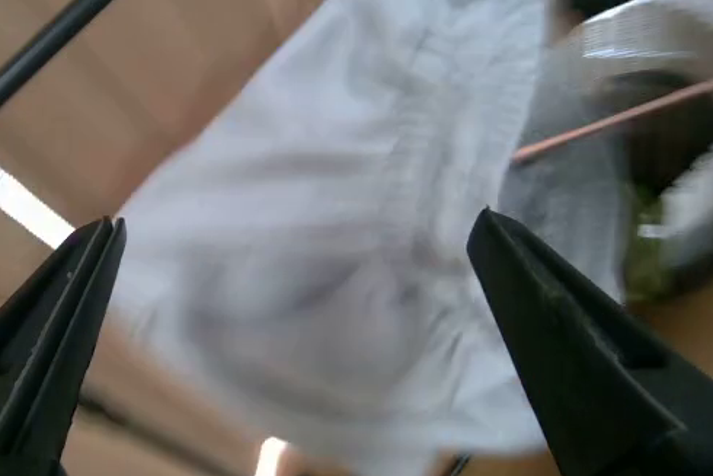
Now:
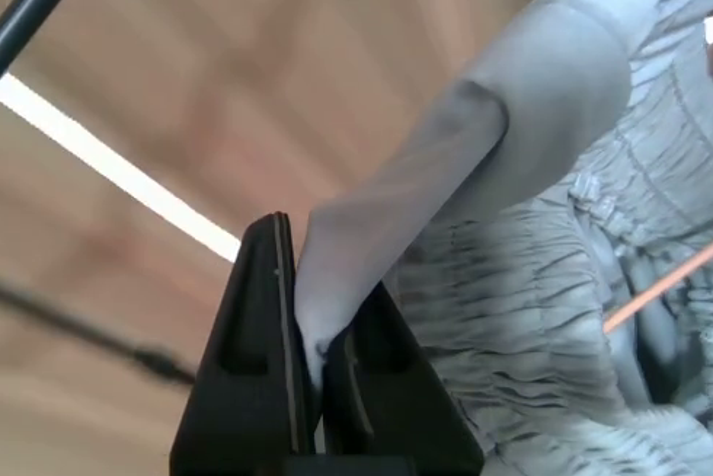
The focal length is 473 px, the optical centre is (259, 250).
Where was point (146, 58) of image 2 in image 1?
[91, 128]
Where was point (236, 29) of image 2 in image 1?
[170, 110]
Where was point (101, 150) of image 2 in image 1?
[43, 204]
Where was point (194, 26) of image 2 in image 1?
[134, 105]
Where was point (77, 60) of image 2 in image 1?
[29, 125]
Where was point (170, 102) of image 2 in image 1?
[110, 166]
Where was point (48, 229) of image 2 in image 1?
out of view
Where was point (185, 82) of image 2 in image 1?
[124, 149]
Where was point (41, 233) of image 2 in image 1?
out of view
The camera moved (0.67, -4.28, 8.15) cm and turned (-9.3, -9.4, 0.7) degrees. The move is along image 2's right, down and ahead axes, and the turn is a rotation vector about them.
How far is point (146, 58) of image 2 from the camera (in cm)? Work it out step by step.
Same point in image 1: (91, 128)
Lens distortion: small
With the camera's turn undone = (91, 128) rotated by (9.3, 9.4, -0.7) degrees = (166, 51)
Shift in x = 166 - 146 = 20 px
Pixels from centre = 166 - 259 = -93 px
Depth = (focal length * move right - pixels from centre * move ahead) / shift = (473 * 0.67 - (-93) * 8.15) / 20 = (316.91 - (-757.95)) / 20 = 1074.86 / 20 = 53.7 cm
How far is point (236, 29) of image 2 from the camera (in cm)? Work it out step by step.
Same point in image 1: (170, 110)
Lens distortion: small
With the camera's turn undone = (170, 110) rotated by (9.3, 9.4, -0.7) degrees = (243, 26)
Shift in x = 243 - 236 = 7 px, too small to triangulate
Depth by eye ~ 56.9 cm
